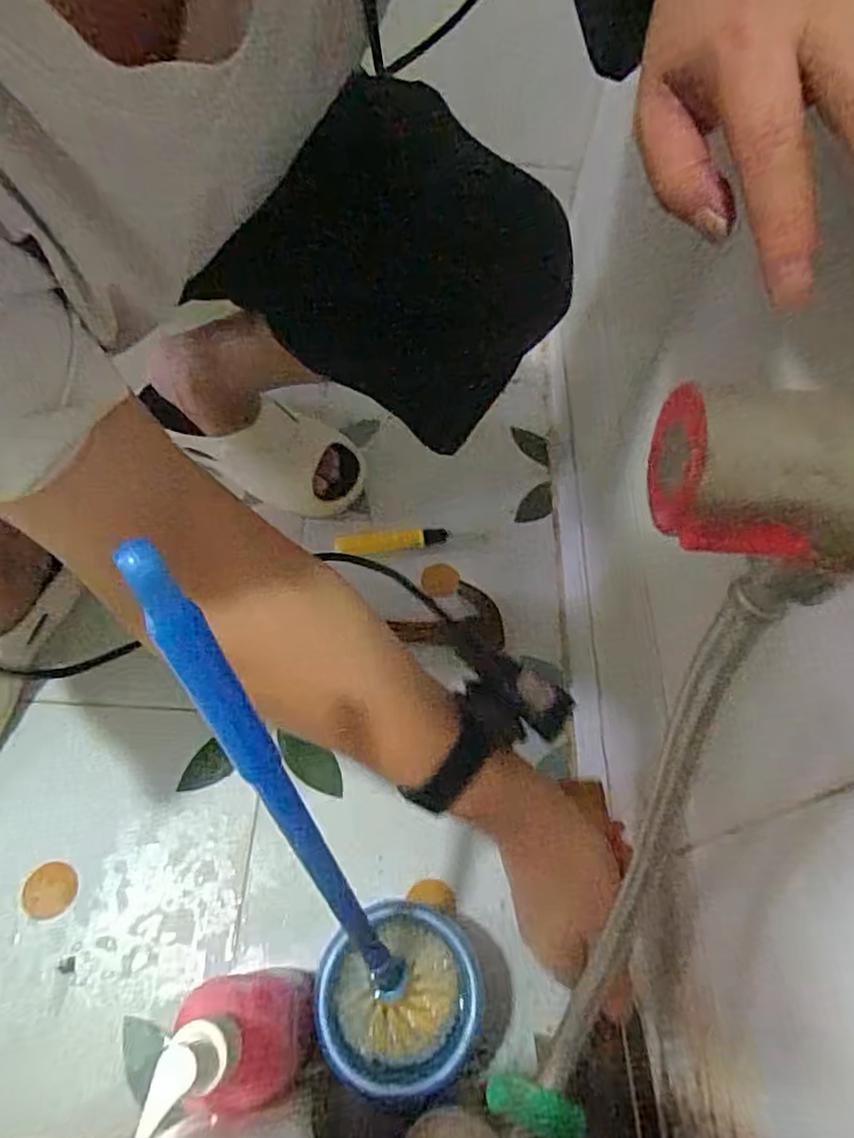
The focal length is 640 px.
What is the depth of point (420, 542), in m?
0.664
